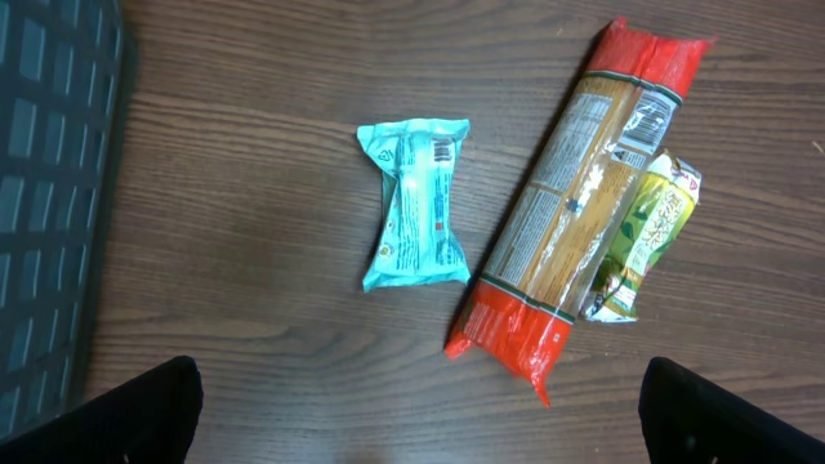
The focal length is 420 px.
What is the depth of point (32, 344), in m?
0.24
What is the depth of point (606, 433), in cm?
36.0
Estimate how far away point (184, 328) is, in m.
0.32
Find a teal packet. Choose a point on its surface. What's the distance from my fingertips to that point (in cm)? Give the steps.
Where the fingertips would meet: pixel (410, 381), depth ≈ 9.5 cm
Teal packet: pixel (414, 147), depth ≈ 30.2 cm
Ahead = object depth - fingertip depth = 30.2 - 9.5 = 20.7 cm
Right of the fingertips ≈ 0.1 cm
Down from the fingertips ≈ -9.5 cm
Straight-line distance = sqrt(ahead^2 + right^2 + down^2) = sqrt(20.7^2 + 0.1^2 + (-9.5)^2) = 22.8 cm
